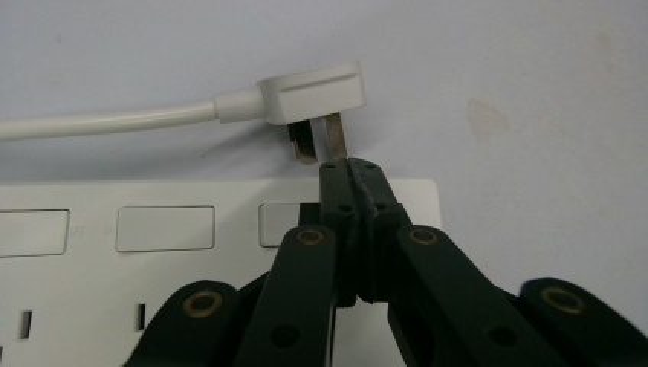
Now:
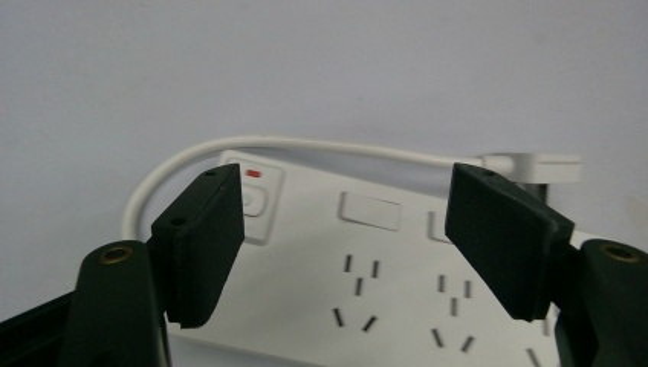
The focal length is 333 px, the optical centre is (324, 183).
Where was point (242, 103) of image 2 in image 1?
out of view
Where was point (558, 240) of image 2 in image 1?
on the gripper
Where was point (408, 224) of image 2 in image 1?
[83, 236]
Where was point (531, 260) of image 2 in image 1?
on the gripper
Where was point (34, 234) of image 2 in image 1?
out of view
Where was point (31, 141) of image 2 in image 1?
out of view
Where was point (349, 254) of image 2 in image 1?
out of view
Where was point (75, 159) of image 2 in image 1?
out of view
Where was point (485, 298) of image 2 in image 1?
hidden
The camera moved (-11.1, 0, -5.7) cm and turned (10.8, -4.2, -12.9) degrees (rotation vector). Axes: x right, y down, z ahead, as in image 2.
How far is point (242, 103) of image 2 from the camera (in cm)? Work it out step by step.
Same point in image 1: out of view, so can't triangulate
Depth ≈ 20.2 cm
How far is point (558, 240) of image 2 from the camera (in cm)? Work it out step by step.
Same point in image 1: it moves with the camera, so can't triangulate
Depth ≈ 7.1 cm
